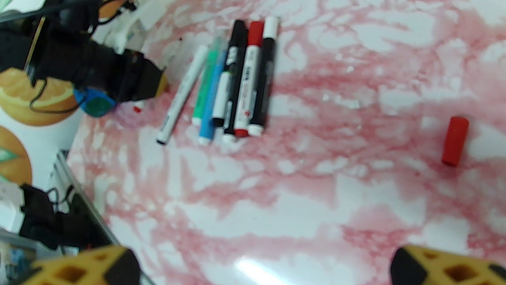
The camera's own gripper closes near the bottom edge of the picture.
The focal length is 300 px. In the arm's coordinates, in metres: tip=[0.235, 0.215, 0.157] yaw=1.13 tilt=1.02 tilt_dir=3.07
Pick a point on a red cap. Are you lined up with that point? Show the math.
Red cap: at (455, 140)
Going straight down, the gripper lands at: (365, 257)
Error right in the image ≈ 0.087 m
Error up in the image ≈ 0.078 m
Image right, in the arm's axes = (cos(yaw), sin(yaw)) = (cos(1.13), sin(1.13)) = (0.427, 0.904)
Image up, in the arm's axes = (-sin(yaw), cos(yaw)) = (-0.904, 0.427)
Move = error right × image right + error up × image up = 0.087 × (0.427, 0.904) + 0.078 × (-0.904, 0.427) = (-0.033, 0.112) m
New position = tip + move = (0.235, 0.215) + (-0.033, 0.112) = (0.202, 0.327) m
Length of the move = √((-0.033)² + 0.112²) = 0.117 m
Lined up (within 0.02 m)? 0.117 ≥ 0.02, so no
